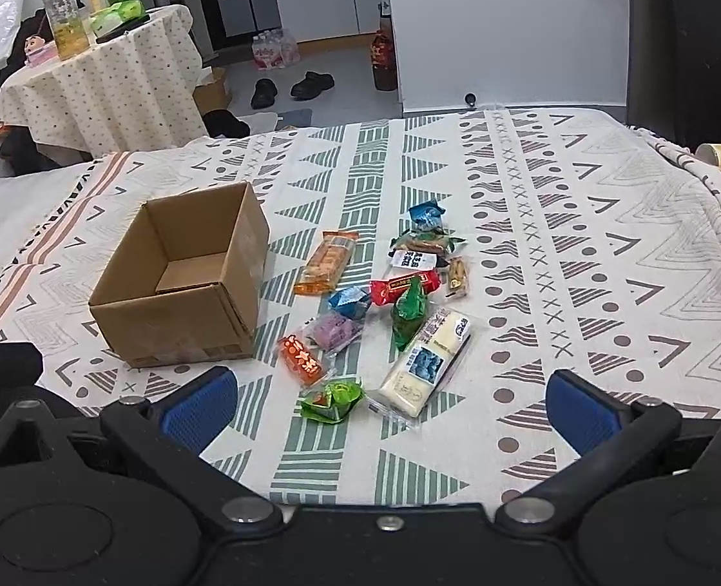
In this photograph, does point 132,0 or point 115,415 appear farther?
point 132,0

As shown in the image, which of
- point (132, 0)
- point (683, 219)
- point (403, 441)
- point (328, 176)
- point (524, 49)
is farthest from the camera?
point (524, 49)

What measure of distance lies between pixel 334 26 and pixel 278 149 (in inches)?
88.61

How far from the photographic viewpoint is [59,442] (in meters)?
0.070

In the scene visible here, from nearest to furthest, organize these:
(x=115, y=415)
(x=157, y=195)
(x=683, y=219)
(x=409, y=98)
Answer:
(x=115, y=415), (x=683, y=219), (x=157, y=195), (x=409, y=98)

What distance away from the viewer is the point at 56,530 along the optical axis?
0.047 m

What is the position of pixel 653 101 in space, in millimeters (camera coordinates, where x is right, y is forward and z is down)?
(526, 698, -338)

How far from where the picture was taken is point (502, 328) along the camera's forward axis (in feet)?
1.500

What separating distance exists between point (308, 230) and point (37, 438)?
58.0 cm

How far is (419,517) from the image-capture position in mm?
58

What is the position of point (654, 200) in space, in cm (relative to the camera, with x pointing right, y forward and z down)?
(37.9, 52.8, -11.4)

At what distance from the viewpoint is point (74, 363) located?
506 millimetres

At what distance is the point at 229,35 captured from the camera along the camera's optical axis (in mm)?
3184

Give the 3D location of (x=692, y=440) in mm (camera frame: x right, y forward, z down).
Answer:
(63, 73, 30)

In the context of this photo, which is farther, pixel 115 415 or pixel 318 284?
pixel 318 284

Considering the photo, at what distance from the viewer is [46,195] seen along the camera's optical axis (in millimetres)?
909

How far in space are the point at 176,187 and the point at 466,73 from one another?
4.140ft

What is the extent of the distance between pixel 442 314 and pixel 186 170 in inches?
24.96

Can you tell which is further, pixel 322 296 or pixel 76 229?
pixel 76 229

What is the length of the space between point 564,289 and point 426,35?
4.615ft

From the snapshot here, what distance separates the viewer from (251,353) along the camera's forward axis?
1.583 feet

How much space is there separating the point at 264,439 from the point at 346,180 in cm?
44.5

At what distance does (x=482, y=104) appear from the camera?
170.4 centimetres
